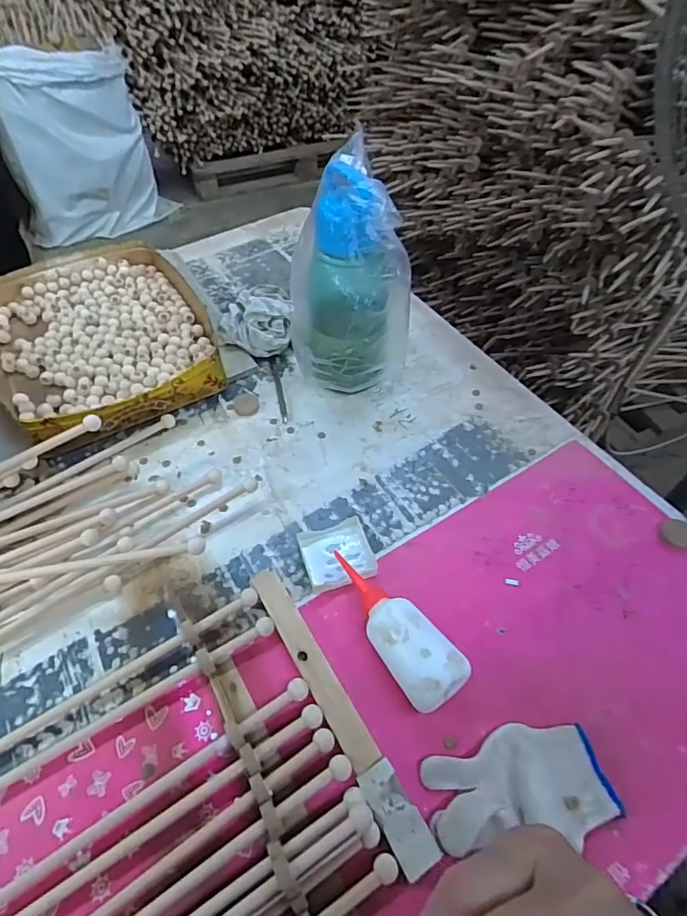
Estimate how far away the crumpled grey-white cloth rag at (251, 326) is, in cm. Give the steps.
Opposite edges: (219, 322), (291, 322)
Actual size ≈ 11.4 cm
Size in the image = 291 − 219 = 72 px
Focal length ≈ 510 px
Distance = focal length × actual size ÷ size in the image = 510 × 11.4 ÷ 72 = 80.8 cm
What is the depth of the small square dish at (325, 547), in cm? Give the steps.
Opposite edges: (304, 564), (369, 544)
Actual size ≈ 7.8 cm
Size in the image = √((369 − 304)² + (564 − 544)²) = 68 px
Distance = focal length × actual size ÷ size in the image = 510 × 7.8 ÷ 68 = 58.5 cm
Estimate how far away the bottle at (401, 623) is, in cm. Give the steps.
Opposite edges: (333, 552), (465, 684)
Actual size ≈ 18.9 cm
Size in the image = √((465 − 333)² + (684 − 552)²) = 187 px
Distance = focal length × actual size ÷ size in the image = 510 × 18.9 ÷ 187 = 51.5 cm
